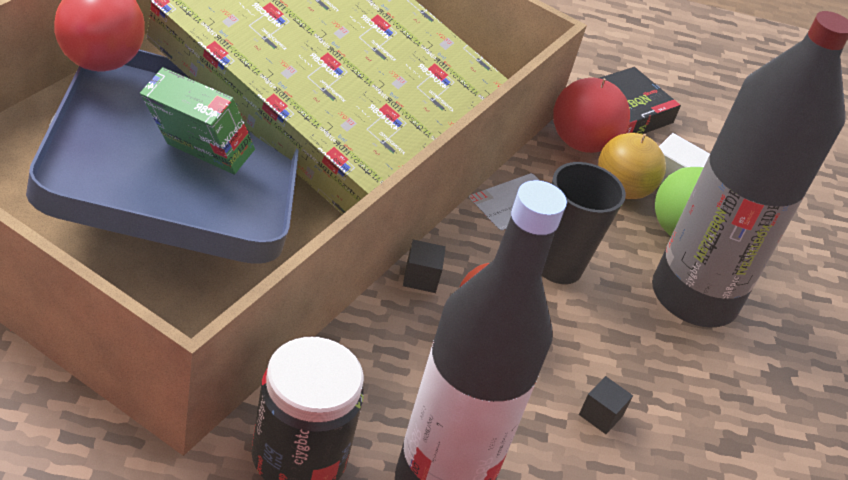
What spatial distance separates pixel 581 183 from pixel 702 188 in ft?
0.370

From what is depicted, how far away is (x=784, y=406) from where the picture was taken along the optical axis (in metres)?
1.036

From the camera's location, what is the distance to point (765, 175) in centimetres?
96.5

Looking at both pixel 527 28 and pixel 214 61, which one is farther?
pixel 527 28

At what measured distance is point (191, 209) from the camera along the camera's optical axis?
3.200 ft

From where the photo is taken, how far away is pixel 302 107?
3.495 feet

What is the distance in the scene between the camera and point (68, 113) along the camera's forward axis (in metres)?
1.037

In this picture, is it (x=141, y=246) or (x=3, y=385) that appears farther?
(x=141, y=246)

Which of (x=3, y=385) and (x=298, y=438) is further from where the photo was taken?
(x=3, y=385)

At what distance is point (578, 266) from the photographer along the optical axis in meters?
1.077

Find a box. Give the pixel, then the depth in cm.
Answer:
(198, 120), 96.4 cm

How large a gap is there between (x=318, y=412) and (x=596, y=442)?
27.3 cm

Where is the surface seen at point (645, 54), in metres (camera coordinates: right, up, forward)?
(0.268, 0.224, 1.411)

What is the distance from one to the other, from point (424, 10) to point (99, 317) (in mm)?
488

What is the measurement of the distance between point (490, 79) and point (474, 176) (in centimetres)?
9.7

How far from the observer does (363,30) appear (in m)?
1.129

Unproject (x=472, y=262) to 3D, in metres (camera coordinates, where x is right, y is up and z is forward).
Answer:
(0.045, -0.021, 1.092)

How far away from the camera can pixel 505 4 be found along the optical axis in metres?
1.236
